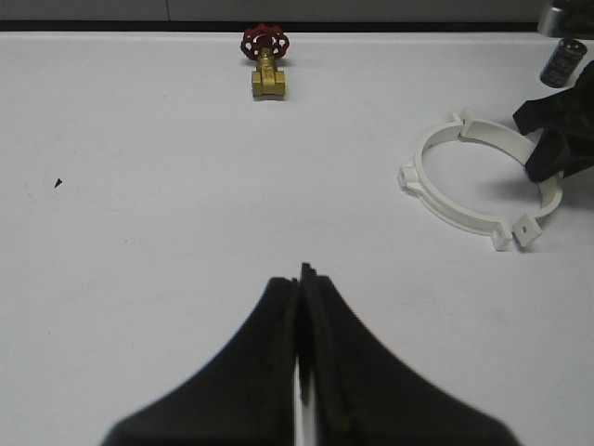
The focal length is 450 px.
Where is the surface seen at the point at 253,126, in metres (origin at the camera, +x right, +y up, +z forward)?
(-0.044, 0.075, 0.454)

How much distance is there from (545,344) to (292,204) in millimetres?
219

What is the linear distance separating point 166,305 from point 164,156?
0.149 m

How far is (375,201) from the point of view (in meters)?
0.407

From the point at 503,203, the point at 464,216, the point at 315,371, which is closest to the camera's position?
the point at 315,371

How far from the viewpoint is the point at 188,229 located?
1.230 feet

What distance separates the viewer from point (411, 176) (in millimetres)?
409

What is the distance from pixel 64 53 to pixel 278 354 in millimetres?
529

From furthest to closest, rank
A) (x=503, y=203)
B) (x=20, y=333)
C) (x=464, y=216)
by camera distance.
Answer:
(x=503, y=203) → (x=464, y=216) → (x=20, y=333)

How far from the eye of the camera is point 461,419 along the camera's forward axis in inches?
2.44

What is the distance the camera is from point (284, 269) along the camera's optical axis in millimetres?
358

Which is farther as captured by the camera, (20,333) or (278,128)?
(278,128)

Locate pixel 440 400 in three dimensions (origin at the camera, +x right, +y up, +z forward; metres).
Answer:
(0.021, -0.029, 0.067)

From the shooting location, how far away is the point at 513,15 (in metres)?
0.595

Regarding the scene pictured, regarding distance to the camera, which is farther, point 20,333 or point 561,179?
point 561,179

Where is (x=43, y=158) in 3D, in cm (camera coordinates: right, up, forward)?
(-22.8, 3.9, 41.0)

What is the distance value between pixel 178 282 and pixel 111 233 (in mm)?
72

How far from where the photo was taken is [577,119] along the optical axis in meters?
0.344

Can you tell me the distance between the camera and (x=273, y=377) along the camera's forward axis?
0.073 m

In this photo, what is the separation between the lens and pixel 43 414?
28.5cm

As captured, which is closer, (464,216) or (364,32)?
(464,216)

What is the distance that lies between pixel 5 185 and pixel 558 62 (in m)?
0.564

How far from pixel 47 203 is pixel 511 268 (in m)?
0.385
